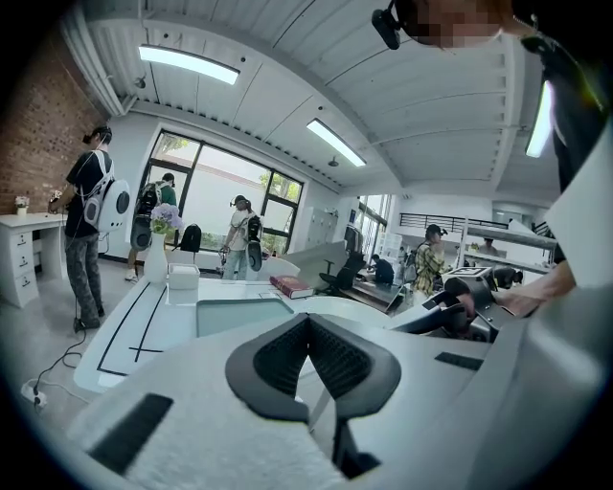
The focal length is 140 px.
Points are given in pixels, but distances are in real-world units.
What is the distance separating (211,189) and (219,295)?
9.690 feet

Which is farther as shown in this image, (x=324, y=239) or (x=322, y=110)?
(x=324, y=239)

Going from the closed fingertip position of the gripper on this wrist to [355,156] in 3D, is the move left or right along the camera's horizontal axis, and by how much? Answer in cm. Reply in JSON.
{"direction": "right", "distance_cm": 78.0}

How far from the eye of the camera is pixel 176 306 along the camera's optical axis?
361mm

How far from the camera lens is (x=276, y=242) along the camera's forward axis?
3.74 meters

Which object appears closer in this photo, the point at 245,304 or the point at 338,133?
the point at 245,304

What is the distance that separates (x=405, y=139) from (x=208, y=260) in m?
4.06

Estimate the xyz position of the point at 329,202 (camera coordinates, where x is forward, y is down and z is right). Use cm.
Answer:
(418.3, -123.8, 70.1)

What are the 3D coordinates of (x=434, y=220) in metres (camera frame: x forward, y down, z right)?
(5.860, -1.177, 6.444)

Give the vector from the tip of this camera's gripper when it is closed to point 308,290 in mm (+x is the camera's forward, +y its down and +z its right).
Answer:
(646, 197, 6)

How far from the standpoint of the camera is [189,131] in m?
1.89

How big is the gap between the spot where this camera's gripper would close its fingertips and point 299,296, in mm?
647

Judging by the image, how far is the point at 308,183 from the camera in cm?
365.4

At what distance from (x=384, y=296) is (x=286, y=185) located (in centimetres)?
347.4

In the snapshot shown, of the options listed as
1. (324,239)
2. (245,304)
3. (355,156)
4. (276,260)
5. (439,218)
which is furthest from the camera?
(439,218)

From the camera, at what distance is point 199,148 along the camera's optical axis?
2.25 m

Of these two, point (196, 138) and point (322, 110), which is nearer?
point (322, 110)

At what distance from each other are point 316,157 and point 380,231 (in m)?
5.24

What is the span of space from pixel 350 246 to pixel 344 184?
6.269 ft

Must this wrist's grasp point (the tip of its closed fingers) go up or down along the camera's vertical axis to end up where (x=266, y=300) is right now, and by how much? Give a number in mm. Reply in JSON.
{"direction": "down", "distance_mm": 194}

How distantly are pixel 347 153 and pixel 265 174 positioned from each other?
2049 mm

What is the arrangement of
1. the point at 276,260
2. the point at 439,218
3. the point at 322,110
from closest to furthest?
the point at 276,260 → the point at 322,110 → the point at 439,218

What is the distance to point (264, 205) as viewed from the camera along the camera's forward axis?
331.1cm

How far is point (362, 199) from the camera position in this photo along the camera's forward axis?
213.71 inches

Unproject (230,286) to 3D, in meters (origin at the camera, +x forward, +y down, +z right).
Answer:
(0.647, 0.210, -0.372)

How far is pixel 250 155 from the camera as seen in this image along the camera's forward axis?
276.2cm

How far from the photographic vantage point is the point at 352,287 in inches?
110.89
